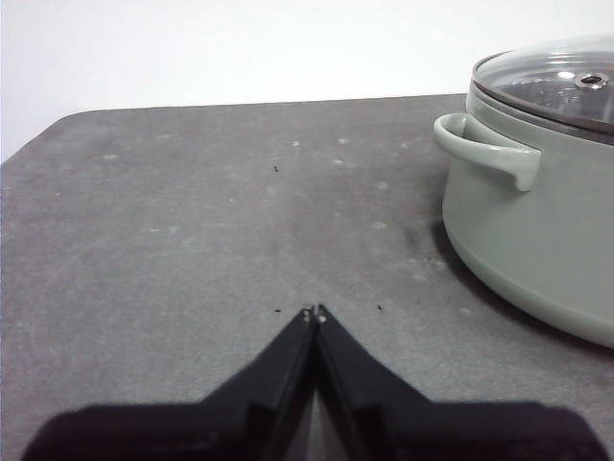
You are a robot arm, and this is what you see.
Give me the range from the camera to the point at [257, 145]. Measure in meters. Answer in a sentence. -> The estimated depth of the point at [257, 145] from the camera is 0.582 meters.
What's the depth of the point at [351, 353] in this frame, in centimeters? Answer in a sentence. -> In this image, the depth of the point at [351, 353] is roughly 9.8 centimeters.
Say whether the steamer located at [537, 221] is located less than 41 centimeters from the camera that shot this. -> yes
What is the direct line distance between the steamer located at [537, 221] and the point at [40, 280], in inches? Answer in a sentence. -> The distance from the steamer located at [537, 221] to the point at [40, 280] is 14.0 inches.
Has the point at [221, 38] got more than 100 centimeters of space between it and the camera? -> no
